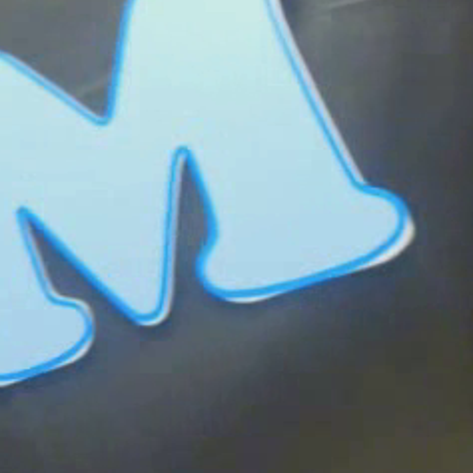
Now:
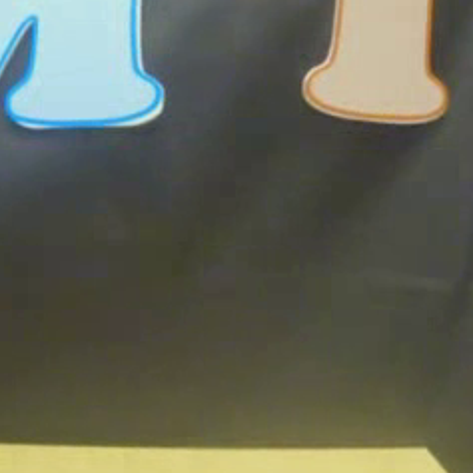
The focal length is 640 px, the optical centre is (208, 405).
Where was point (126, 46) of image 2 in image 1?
[329, 154]
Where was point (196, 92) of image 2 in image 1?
[432, 191]
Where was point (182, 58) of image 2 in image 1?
[398, 151]
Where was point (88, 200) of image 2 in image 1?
[356, 358]
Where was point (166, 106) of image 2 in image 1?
[413, 222]
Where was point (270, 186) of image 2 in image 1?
out of view
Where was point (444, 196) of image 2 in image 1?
out of view
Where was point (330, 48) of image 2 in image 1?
out of view
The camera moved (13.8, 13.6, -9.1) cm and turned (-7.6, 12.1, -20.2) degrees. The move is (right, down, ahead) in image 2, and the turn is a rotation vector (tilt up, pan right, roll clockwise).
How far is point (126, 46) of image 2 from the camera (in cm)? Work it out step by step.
Match in image 1: (329, 154)
Lens distortion: too large to triangulate
Estimated depth ≈ 47.7 cm
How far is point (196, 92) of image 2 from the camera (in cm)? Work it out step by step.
Match in image 1: (432, 191)
Lens distortion: too large to triangulate
Estimated depth ≈ 50.7 cm
